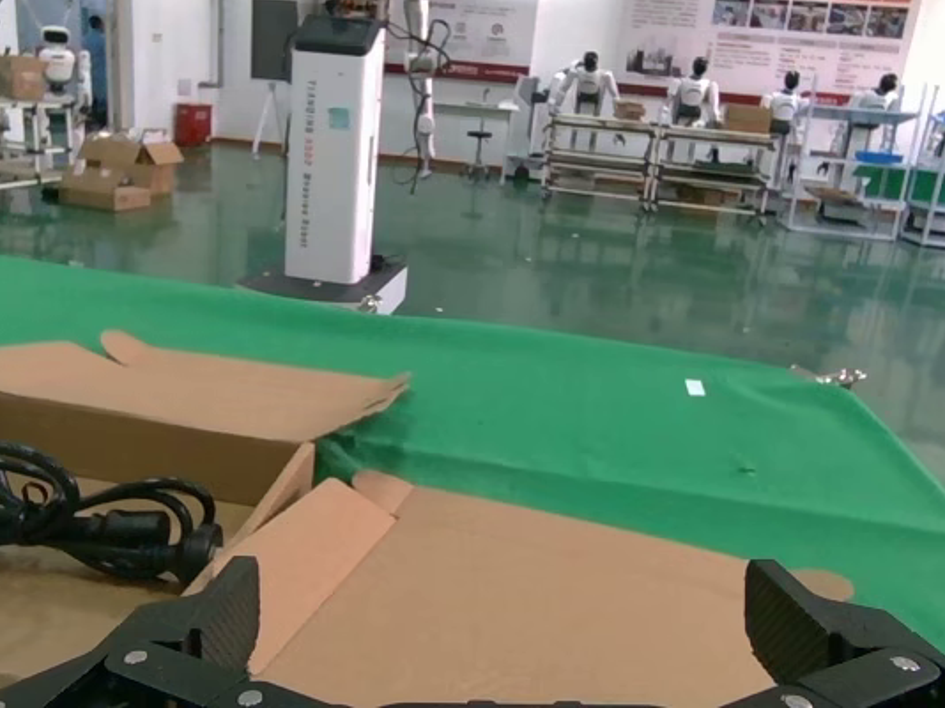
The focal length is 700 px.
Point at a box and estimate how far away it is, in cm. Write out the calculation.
Pixel: (742, 119)
Edge pixels: (723, 115), (771, 122)
Size in pixels = sqrt((771 - 723)^2 + (122 - 115)^2) = 49 px
True size ≈ 37.5 cm
Distance from the camera = focal length * true size / size in pixels = 700 * 37.5 / 49 = 535.7 cm
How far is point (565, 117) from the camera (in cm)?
603.2
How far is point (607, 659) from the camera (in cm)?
34.2
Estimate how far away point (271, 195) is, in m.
5.410
